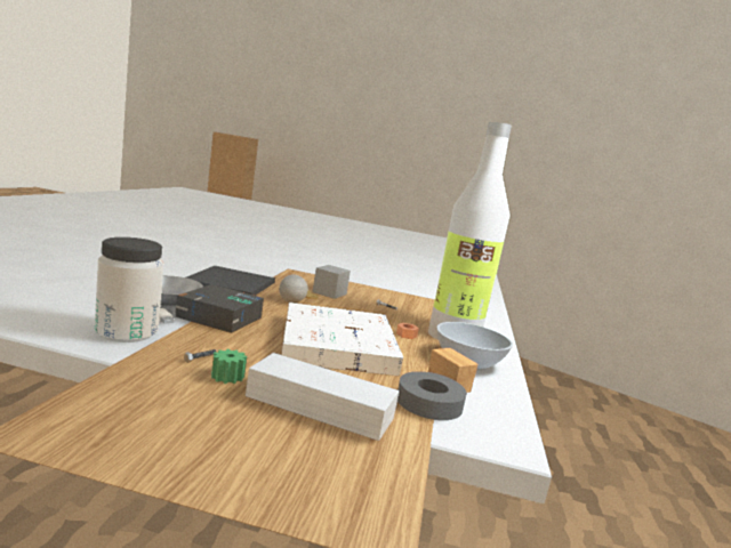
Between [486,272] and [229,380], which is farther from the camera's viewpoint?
[486,272]

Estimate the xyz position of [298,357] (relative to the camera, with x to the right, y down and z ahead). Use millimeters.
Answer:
(-73, 91, 568)

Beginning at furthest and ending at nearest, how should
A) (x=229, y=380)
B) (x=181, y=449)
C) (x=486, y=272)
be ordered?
(x=486, y=272)
(x=229, y=380)
(x=181, y=449)

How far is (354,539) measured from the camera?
327mm

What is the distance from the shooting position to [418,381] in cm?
53.5

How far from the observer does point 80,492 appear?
4.417 ft

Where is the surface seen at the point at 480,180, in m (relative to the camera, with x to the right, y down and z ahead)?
(0.152, -0.123, 0.691)

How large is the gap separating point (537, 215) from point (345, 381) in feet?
8.426

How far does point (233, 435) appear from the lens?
41.7 cm

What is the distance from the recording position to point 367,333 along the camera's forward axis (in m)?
0.635

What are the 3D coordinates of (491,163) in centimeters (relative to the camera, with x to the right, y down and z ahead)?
(16.6, -14.5, 68.7)

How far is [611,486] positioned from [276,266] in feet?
4.883

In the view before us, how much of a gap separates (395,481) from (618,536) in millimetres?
1487

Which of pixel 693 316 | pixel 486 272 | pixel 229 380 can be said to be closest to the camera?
pixel 229 380

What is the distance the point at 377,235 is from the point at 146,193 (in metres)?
0.746

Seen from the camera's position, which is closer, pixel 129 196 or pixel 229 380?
pixel 229 380

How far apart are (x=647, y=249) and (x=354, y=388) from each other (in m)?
2.500

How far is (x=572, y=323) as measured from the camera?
2773 mm

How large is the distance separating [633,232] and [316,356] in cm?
244.2

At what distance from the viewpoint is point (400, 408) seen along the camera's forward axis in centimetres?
51.1

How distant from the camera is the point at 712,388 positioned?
8.000 feet

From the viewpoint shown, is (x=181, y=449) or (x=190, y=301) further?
(x=190, y=301)

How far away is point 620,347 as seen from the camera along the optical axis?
2649 millimetres
